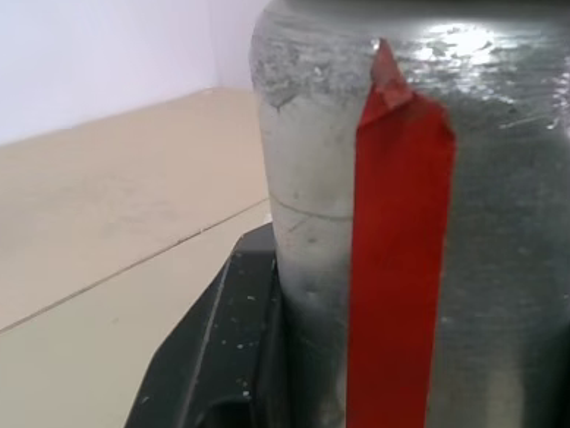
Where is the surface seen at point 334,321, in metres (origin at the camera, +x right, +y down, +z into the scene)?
(0.006, 0.012, 0.067)

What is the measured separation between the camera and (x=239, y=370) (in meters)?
0.06

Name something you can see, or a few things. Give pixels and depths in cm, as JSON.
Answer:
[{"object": "jar", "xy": [432, 271], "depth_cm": 5.9}]

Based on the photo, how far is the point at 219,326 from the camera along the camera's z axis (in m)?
0.07

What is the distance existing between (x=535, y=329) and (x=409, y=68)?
3.3 cm

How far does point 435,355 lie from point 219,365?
0.02m

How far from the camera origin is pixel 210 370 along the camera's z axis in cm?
6.3

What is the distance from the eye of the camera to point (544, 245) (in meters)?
0.06

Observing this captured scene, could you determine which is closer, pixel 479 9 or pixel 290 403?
pixel 479 9

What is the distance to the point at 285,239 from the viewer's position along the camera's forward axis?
70 mm

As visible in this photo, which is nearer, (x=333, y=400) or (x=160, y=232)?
(x=333, y=400)

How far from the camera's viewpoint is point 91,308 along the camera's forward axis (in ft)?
1.02

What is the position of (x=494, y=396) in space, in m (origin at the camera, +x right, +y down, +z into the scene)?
(0.025, 0.022, 0.066)

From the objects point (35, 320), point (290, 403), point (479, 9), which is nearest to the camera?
point (479, 9)

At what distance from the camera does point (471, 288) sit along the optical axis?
60 millimetres

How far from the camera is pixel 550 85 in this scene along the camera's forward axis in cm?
5.4

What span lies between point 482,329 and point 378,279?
1.3cm

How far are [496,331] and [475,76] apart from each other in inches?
1.10
